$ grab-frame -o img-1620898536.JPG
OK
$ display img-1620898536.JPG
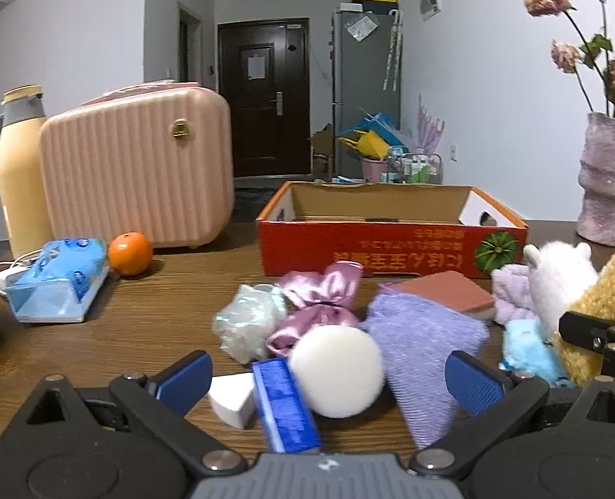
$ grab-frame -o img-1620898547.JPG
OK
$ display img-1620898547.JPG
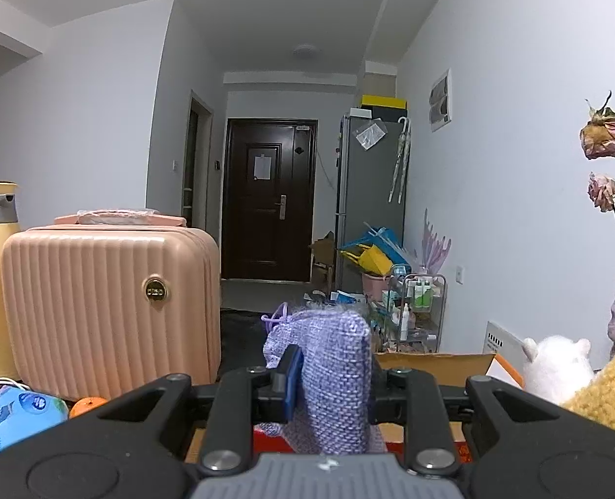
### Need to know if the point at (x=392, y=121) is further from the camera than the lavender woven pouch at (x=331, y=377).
Yes.

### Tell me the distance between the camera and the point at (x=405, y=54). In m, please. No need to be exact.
3.00

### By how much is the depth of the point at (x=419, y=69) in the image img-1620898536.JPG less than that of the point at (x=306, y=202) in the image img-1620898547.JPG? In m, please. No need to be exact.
2.47

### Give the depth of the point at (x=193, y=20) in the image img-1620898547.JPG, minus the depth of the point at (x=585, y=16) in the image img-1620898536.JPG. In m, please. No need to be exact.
2.16

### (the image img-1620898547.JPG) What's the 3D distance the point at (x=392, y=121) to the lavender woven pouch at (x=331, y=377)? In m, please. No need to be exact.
3.12

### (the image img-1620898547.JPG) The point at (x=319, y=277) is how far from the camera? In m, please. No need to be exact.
4.55

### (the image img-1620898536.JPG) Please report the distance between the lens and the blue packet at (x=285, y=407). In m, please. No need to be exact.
0.18

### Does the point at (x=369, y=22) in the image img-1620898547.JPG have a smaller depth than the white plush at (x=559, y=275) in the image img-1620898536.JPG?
No.

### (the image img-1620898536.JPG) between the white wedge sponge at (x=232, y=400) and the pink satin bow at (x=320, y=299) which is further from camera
pink satin bow

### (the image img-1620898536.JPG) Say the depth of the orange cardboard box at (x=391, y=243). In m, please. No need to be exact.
0.42

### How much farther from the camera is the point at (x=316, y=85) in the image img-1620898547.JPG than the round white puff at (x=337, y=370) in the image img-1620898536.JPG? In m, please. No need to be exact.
4.15

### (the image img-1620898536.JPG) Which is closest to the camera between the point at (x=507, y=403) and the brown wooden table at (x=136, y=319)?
point at (x=507, y=403)

